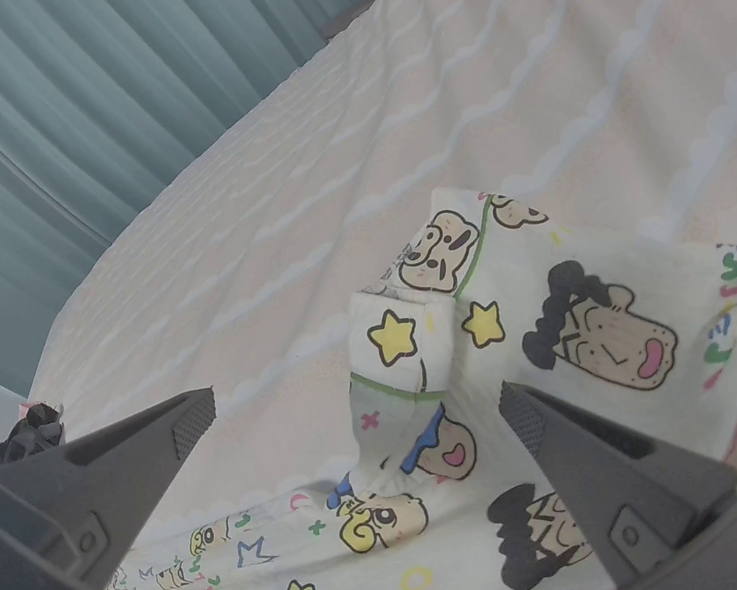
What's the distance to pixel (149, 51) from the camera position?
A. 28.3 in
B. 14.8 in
A
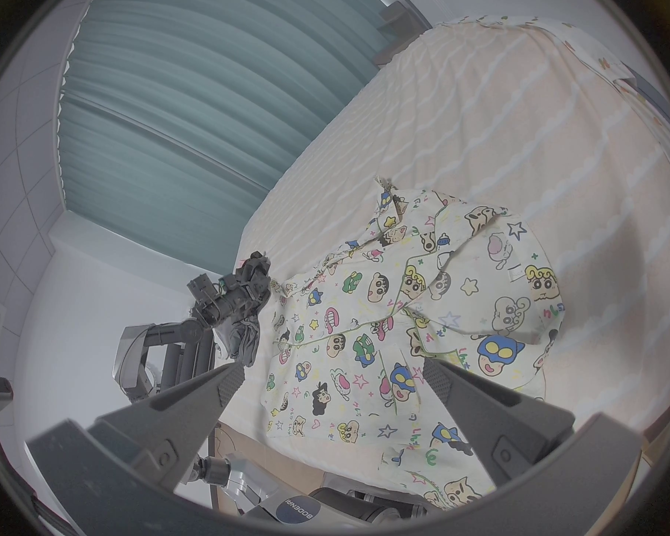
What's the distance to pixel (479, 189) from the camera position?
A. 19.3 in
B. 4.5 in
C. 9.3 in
C
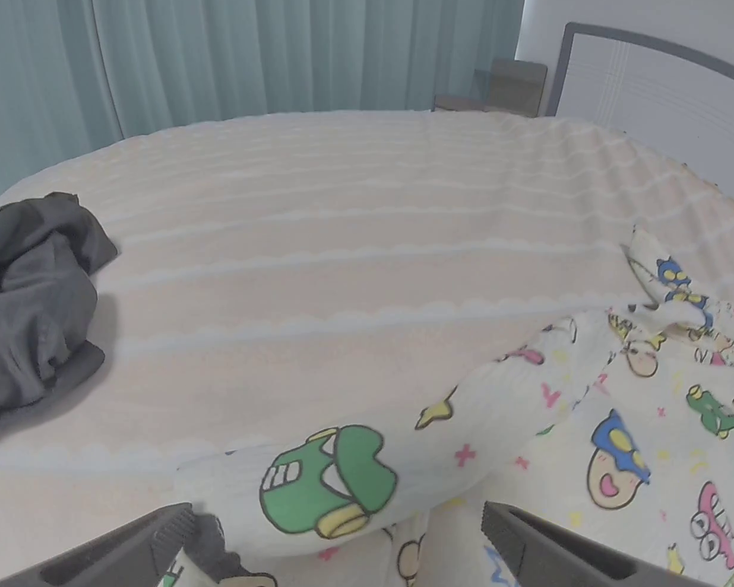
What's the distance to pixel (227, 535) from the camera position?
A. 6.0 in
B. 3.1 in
B
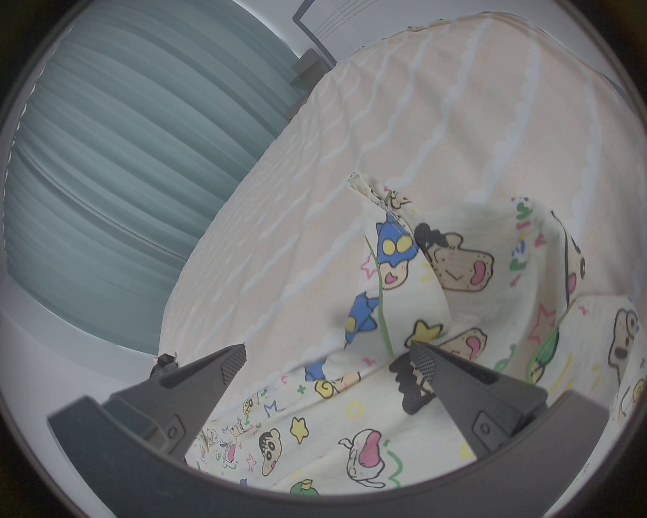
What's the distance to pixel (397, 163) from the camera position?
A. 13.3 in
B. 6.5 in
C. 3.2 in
B
